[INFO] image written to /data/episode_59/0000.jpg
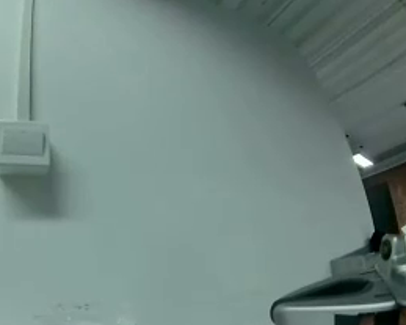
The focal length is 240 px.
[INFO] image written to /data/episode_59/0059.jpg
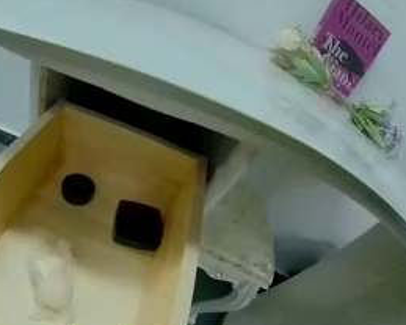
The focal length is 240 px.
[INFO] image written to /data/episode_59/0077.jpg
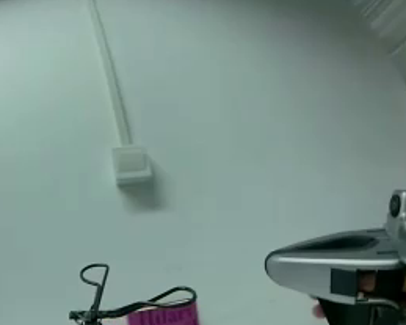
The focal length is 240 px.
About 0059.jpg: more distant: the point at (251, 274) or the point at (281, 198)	The point at (281, 198).
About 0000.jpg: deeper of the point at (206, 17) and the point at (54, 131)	The point at (206, 17).
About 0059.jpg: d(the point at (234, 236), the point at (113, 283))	431 millimeters.
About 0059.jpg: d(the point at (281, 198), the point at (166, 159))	670 millimeters.
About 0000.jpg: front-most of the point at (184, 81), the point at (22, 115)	The point at (22, 115).
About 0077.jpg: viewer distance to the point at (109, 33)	735 millimeters.
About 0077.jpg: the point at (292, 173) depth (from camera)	781 millimeters.
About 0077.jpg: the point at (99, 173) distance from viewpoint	545 millimeters.
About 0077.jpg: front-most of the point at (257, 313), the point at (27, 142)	The point at (27, 142).
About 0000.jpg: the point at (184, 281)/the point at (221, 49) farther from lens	The point at (221, 49).
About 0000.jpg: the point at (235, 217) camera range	597 millimeters.
